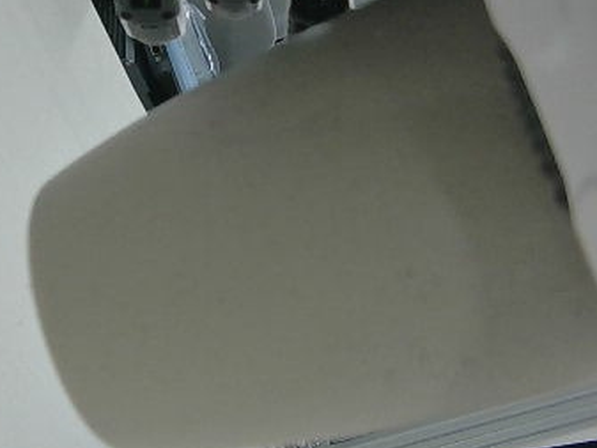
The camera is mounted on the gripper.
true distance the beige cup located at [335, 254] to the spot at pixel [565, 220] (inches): 1.1
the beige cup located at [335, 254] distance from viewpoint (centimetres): 11.1
